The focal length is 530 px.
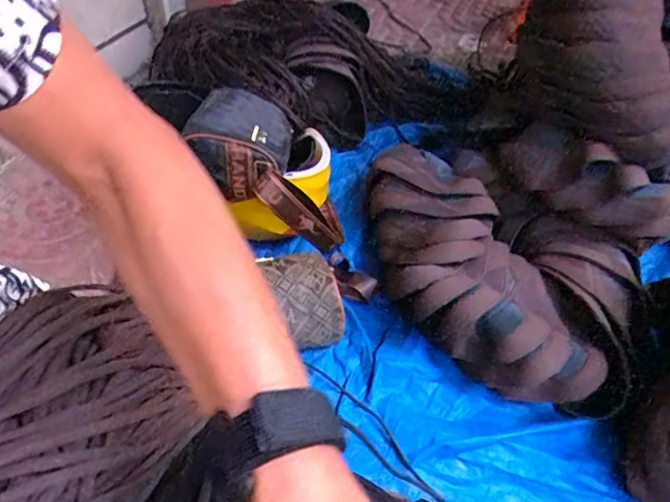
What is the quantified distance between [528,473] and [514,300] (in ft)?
0.738

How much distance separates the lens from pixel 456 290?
737 mm

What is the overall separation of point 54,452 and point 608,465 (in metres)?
0.667

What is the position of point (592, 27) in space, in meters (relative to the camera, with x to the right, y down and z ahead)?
(0.354, -0.306, 0.724)

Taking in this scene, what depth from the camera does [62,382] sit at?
0.967 ft

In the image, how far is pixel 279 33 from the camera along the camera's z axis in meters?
1.041

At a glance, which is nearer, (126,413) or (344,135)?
(126,413)

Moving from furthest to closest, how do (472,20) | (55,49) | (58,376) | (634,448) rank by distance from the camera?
1. (472,20)
2. (634,448)
3. (58,376)
4. (55,49)

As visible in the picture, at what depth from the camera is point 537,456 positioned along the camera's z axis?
0.695 metres

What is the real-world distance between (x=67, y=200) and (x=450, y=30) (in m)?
1.078

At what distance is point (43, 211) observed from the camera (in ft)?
2.976

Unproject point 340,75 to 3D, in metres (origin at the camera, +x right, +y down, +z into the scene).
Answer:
(0.011, -0.335, 1.016)

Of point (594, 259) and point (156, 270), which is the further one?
point (594, 259)

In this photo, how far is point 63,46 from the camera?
214 mm

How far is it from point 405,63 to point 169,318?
3.564 ft

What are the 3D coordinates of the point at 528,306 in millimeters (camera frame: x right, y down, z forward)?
(262, 75, 715)

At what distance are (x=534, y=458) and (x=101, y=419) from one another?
588mm

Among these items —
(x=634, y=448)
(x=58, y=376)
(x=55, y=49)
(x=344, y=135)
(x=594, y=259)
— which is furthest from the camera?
(x=344, y=135)

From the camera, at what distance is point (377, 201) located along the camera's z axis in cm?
91.8

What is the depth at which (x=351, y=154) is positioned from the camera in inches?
39.92

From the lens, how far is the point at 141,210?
0.233 meters

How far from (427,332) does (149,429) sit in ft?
1.711
